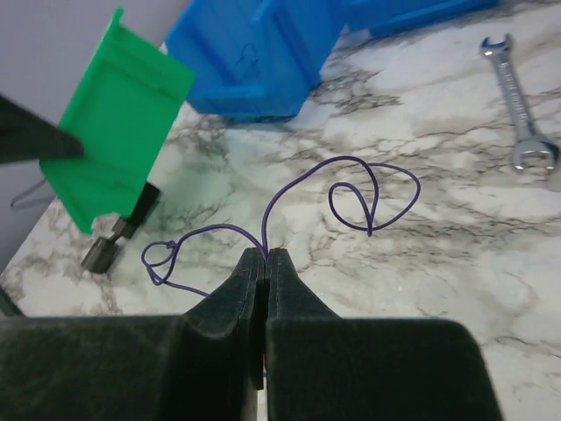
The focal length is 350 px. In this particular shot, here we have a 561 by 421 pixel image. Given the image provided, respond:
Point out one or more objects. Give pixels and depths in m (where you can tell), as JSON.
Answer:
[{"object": "strand", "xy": [376, 189]}, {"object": "small curl", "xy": [158, 254], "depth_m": 0.394}, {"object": "green bin", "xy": [118, 132], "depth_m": 0.290}]

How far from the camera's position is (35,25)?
0.583 metres

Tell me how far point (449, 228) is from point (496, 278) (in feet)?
0.152

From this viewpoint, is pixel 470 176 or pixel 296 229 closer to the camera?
pixel 470 176

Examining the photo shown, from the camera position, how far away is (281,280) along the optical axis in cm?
10.3

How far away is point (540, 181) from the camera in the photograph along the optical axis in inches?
9.27

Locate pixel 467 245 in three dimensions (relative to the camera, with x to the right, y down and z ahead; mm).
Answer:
(129, 23, 239)

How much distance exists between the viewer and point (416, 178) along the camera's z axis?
282mm

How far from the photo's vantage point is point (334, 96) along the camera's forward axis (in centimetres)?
37.6

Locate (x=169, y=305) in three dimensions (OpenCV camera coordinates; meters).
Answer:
(-0.115, 0.095, 0.348)

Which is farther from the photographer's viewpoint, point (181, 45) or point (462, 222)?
point (181, 45)

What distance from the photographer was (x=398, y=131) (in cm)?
31.3

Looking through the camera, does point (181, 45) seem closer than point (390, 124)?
No

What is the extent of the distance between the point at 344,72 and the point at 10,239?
0.638m

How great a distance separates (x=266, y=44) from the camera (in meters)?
0.316

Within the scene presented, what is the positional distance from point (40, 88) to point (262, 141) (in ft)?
1.561

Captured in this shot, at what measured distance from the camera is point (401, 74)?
1.129 ft

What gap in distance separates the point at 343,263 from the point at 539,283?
12.9 cm
